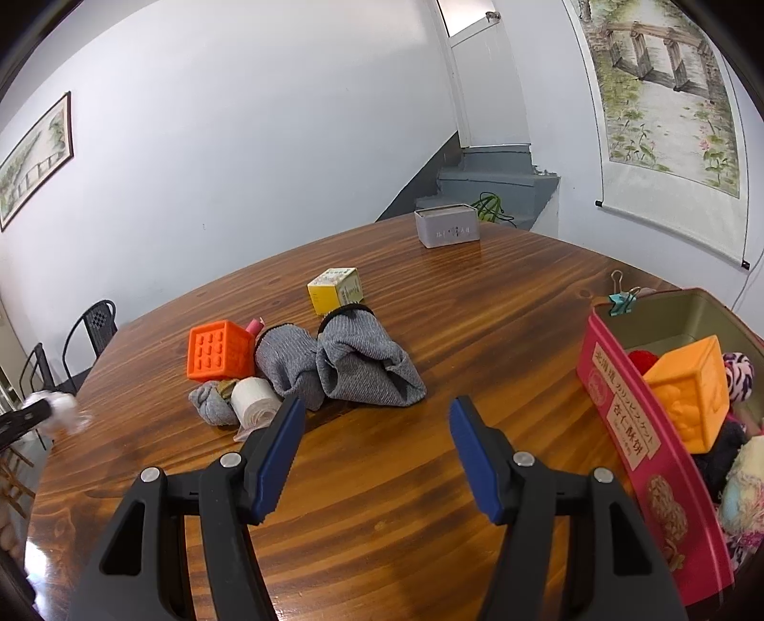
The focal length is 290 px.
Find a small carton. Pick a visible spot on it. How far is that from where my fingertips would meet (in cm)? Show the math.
Where the fingertips would meet: at (377, 407), depth ≈ 12.9 cm
Small carton: at (334, 289), depth ≈ 33.8 cm
Forward = object depth - fingertip depth = 33.8 - 12.9 = 20.9 cm
Right of the fingertips ≈ -4.8 cm
Down from the fingertips ≈ -8.0 cm
Distance = sqrt(forward^2 + right^2 + down^2) = sqrt(20.9^2 + (-4.8)^2 + (-8.0)^2) = 22.9 cm
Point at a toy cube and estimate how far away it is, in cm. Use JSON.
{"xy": [220, 351], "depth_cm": 24.5}
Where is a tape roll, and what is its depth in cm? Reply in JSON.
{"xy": [253, 395], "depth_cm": 20.6}
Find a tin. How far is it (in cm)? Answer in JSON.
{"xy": [621, 406], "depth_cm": 12.9}
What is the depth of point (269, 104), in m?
1.31
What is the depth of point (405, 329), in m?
0.31
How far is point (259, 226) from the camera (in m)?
1.67
